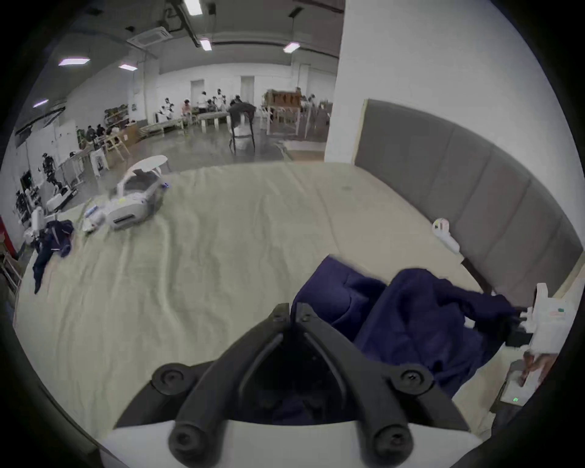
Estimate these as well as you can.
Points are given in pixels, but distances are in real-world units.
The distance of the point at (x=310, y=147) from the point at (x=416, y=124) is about 2.72 meters.
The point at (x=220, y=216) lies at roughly 0.41 meters from the camera.
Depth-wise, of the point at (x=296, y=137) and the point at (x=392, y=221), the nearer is the point at (x=392, y=221).
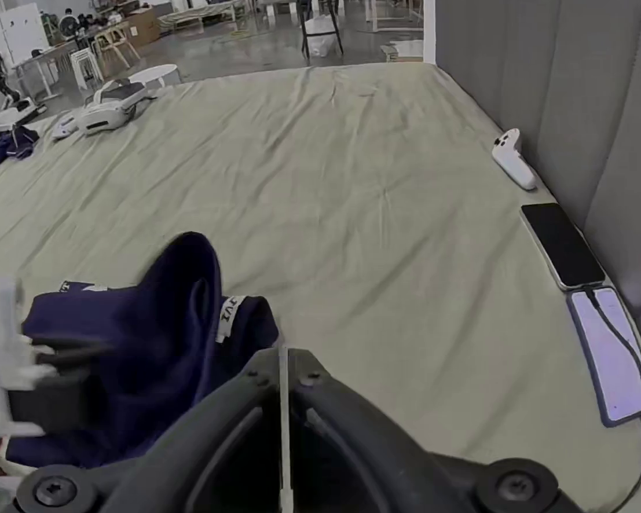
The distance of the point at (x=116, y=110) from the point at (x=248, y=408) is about 0.92 meters.
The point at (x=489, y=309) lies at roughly 0.32 meters from the camera.
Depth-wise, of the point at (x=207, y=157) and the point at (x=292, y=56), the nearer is the point at (x=207, y=157).
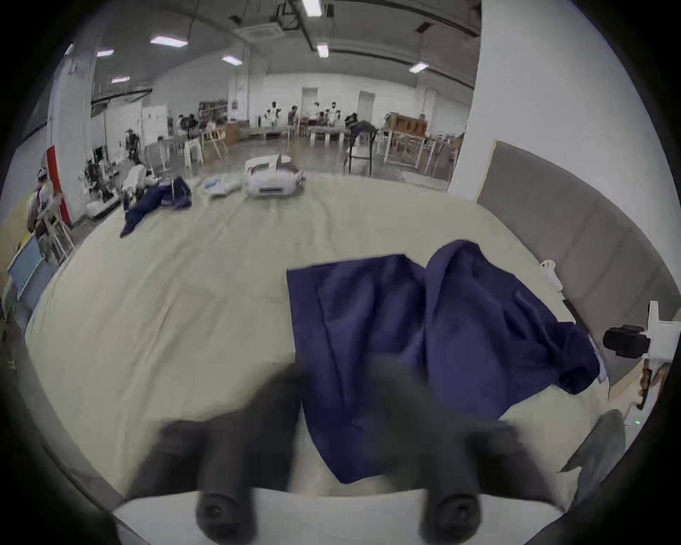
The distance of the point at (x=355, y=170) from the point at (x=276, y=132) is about 4.67 meters.
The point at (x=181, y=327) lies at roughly 0.26 meters from the camera.
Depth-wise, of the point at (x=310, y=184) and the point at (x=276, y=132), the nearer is the point at (x=310, y=184).
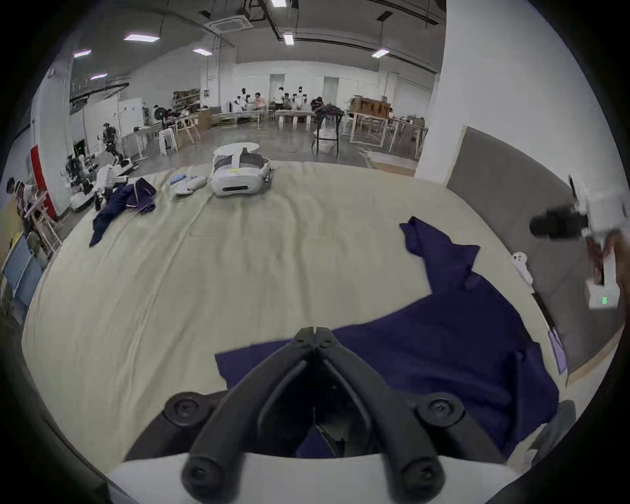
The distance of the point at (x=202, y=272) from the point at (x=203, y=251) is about 0.06 meters.
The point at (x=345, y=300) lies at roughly 0.29 meters from the camera.
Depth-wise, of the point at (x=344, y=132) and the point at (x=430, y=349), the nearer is the point at (x=430, y=349).
